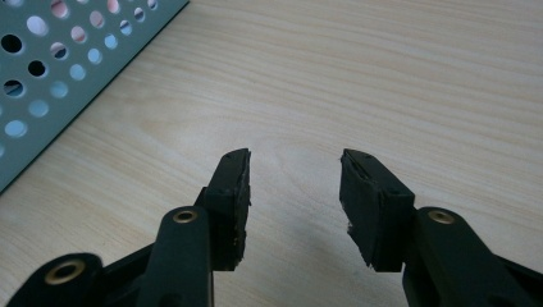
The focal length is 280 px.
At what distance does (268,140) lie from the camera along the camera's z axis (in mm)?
160

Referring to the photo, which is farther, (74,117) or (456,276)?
(74,117)

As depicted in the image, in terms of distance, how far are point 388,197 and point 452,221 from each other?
1.5 cm

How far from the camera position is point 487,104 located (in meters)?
0.16

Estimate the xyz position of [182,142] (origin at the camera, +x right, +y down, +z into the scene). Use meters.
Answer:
(-0.052, -0.006, 0.163)

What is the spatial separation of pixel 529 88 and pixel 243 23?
19.4cm

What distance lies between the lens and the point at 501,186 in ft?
0.45

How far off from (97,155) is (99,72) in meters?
0.06

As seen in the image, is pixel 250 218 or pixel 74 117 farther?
pixel 74 117

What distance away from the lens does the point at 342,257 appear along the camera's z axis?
0.412 feet

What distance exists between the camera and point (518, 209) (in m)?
0.13

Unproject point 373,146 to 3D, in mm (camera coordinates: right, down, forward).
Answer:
(56, -4, 154)

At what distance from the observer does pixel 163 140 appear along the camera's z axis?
6.50 inches

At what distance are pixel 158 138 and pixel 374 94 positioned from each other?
135 millimetres

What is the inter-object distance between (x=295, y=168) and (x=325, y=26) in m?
0.12

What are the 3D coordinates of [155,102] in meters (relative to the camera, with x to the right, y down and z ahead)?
(-0.075, -0.033, 0.180)

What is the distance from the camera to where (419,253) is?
0.07m

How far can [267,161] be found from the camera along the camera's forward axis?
6.04 inches

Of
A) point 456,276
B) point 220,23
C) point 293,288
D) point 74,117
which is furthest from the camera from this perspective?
point 220,23

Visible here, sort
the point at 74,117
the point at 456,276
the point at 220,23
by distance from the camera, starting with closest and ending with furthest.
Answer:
1. the point at 456,276
2. the point at 74,117
3. the point at 220,23

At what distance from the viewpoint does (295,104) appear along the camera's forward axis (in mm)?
172
